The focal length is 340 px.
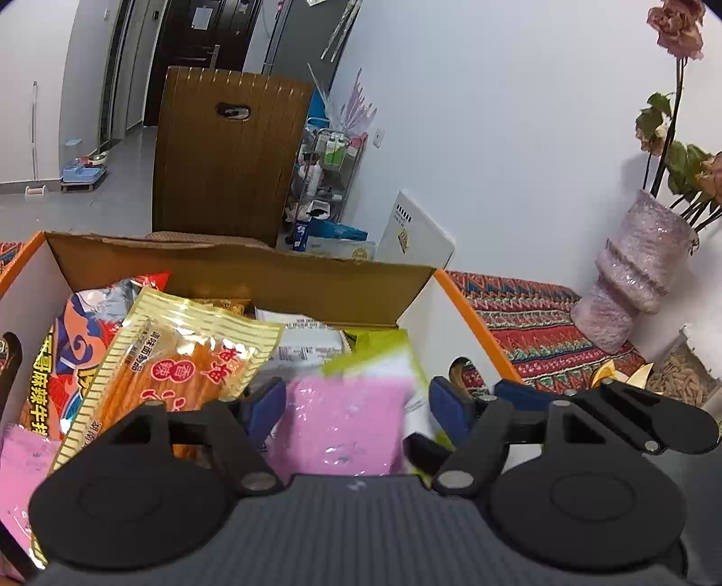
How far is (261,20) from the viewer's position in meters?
2.810

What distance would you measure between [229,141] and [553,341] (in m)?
0.808

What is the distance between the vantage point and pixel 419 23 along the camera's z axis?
112.9 cm

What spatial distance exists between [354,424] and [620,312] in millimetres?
462

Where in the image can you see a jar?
(686, 370)

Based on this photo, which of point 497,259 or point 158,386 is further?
point 497,259

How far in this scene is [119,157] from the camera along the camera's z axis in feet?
7.302

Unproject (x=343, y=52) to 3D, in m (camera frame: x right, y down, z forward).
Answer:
(-0.117, -1.886, 2.059)

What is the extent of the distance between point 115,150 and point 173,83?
269.6 centimetres

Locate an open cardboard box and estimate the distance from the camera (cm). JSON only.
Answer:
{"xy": [234, 275], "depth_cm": 22.9}

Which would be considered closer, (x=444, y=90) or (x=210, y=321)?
(x=210, y=321)

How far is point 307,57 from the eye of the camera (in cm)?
204.7

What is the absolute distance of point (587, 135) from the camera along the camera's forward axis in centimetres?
54.0

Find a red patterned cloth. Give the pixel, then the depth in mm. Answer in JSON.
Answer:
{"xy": [532, 325], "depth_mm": 401}

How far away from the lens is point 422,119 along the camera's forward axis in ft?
3.771

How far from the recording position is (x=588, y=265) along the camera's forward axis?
1.864 ft

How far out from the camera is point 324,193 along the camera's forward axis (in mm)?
1776

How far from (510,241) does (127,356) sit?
82.6cm

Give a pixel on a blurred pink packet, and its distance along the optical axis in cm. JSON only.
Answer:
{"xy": [343, 428], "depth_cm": 12.3}

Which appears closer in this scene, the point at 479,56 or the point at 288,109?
the point at 288,109

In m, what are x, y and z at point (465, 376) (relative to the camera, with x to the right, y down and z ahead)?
(0.079, 0.056, 0.235)
